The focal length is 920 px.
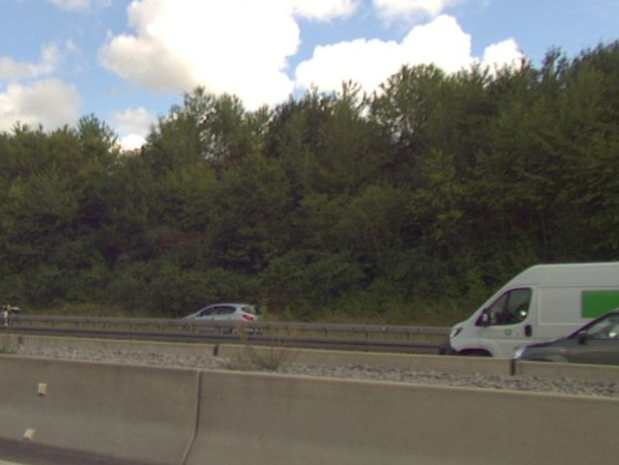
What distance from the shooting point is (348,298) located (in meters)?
55.9

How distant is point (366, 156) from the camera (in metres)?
62.4

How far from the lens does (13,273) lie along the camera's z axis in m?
73.6

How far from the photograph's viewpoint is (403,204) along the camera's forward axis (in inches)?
2228

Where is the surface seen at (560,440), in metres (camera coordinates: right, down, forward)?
(1.45, 1.21, 5.89)

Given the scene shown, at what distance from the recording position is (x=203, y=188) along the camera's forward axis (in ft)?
231

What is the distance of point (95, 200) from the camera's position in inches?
2860

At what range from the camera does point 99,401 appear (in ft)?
25.2

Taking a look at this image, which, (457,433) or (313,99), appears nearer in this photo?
(457,433)

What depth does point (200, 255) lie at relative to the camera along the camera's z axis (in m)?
63.6

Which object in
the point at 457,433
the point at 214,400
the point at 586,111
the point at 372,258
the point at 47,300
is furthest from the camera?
the point at 47,300

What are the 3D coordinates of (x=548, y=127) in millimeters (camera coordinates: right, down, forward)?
(11815, -5155, 51047)

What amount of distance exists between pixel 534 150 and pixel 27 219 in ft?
125

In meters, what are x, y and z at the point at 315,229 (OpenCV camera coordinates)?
(0.22, -0.17, 59.17)

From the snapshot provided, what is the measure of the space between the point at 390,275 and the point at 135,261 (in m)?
20.0

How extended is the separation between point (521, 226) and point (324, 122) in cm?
1800

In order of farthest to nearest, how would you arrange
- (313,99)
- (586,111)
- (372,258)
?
(313,99) > (372,258) > (586,111)

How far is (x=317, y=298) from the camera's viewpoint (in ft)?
181

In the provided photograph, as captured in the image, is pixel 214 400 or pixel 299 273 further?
pixel 299 273

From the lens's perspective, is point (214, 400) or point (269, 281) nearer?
point (214, 400)

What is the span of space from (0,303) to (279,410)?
218 ft

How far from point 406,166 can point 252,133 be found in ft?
51.8

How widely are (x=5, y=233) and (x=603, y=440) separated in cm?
6960
